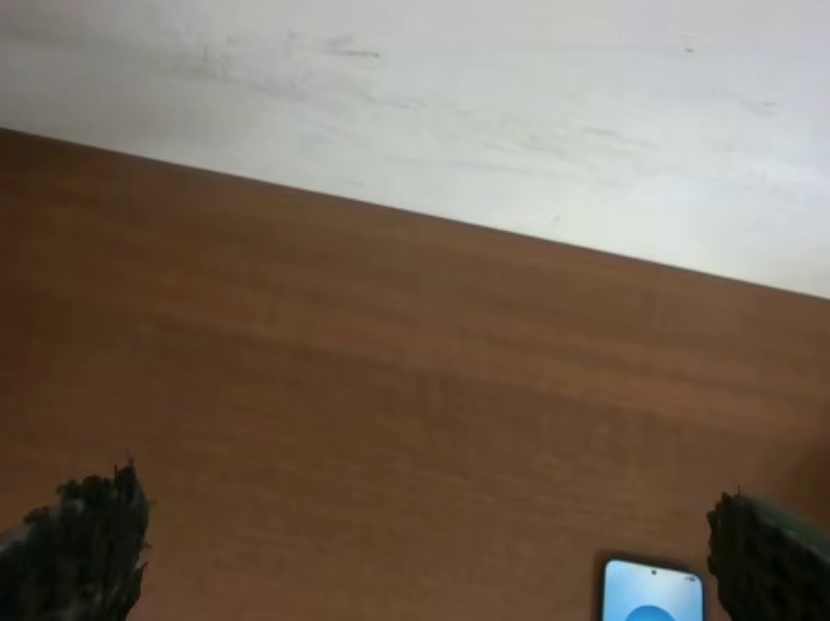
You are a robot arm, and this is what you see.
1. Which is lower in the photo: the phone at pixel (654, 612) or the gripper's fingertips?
The phone at pixel (654, 612)
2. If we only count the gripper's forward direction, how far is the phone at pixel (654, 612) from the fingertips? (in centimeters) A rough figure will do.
22 cm
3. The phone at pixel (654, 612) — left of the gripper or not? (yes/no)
No
